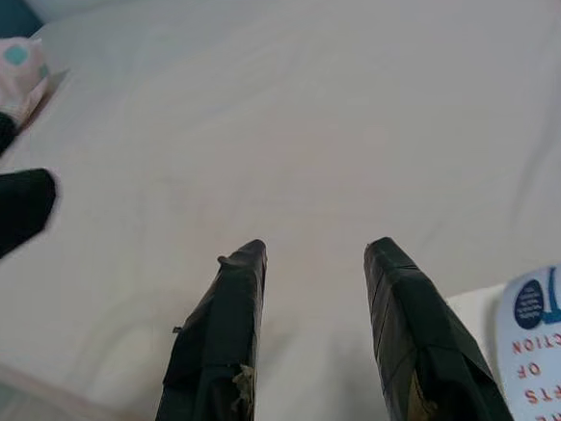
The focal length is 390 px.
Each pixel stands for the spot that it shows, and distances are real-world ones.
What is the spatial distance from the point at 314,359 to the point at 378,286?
0.256 meters

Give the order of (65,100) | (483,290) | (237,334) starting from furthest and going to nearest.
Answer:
(65,100) → (483,290) → (237,334)

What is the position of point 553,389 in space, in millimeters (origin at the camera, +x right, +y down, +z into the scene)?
(182, 120, 262)

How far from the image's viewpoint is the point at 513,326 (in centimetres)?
28.9

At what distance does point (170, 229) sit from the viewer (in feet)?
1.543

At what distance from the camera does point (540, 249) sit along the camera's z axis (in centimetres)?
31.8

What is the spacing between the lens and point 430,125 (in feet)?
1.425

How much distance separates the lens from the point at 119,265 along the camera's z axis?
1.526 ft

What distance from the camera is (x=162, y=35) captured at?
0.828 m

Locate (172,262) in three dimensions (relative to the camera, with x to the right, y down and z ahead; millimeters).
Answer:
(-122, 59, 438)

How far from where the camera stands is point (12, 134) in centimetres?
15.0

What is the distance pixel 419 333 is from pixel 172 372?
0.137 ft

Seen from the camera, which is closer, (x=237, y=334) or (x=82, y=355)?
(x=237, y=334)

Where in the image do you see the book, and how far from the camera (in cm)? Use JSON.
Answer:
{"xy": [546, 339], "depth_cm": 27.8}

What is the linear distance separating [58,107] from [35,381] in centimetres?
59.1

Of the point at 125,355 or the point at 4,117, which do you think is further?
the point at 125,355

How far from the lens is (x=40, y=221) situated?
12.2cm

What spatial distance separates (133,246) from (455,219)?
0.361 metres
